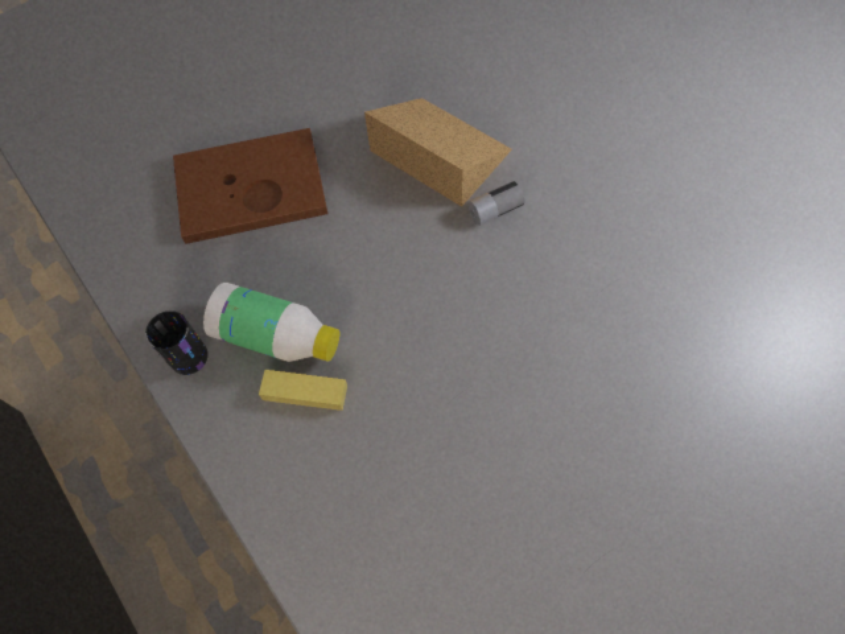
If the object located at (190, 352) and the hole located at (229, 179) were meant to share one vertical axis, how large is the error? About 19.0 centimeters.
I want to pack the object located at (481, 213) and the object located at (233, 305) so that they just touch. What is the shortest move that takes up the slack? About 17.7 centimeters.
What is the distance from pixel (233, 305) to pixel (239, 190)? About 15.5 centimeters.
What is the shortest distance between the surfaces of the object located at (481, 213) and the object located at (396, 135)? About 0.8 centimeters.
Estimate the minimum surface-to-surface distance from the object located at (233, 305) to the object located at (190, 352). About 0.7 centimeters.
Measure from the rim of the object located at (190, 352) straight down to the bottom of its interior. About 5.4 centimeters.
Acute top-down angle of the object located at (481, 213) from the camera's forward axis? About 67 degrees.
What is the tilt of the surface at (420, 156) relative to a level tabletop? About 90 degrees.
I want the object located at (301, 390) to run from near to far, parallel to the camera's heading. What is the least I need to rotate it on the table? About 78 degrees.
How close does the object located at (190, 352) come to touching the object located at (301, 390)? About 6.0 centimeters.
